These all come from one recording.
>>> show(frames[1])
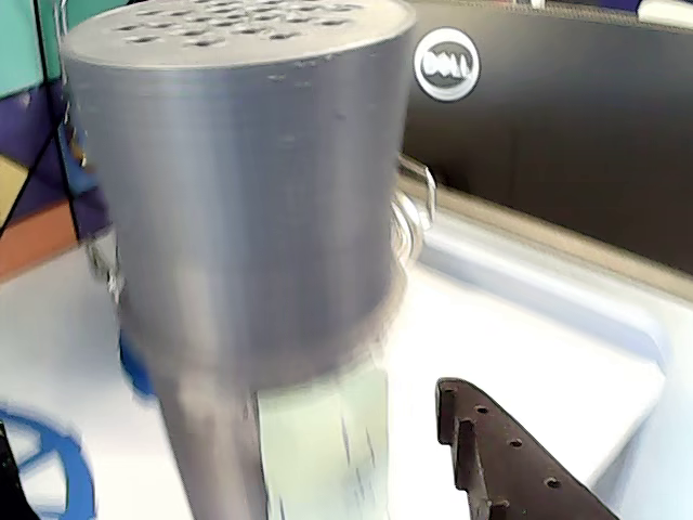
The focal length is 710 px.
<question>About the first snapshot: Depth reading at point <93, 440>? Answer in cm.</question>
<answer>20.6</answer>
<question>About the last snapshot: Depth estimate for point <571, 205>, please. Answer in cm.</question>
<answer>52.9</answer>
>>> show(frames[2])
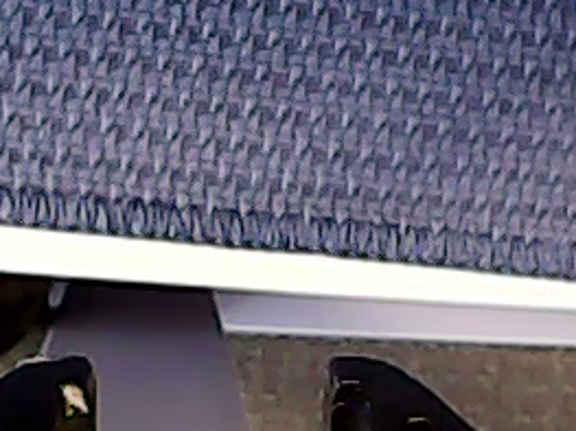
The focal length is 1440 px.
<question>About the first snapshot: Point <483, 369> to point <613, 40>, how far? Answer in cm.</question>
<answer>33.0</answer>
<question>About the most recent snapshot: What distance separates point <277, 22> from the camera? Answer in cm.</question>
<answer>27.7</answer>
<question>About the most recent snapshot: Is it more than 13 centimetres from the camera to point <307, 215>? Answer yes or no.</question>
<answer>Yes</answer>
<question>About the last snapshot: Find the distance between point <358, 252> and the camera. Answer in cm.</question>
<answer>28.8</answer>
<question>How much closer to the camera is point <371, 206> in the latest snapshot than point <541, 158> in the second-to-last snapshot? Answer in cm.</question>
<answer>24.3</answer>
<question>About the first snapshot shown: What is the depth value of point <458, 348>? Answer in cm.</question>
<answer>23.8</answer>
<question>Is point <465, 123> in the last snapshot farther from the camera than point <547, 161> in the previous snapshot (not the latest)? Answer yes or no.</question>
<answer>No</answer>
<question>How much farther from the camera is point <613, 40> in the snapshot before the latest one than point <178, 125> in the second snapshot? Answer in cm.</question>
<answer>19.2</answer>
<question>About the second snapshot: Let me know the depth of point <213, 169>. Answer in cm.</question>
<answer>28.1</answer>
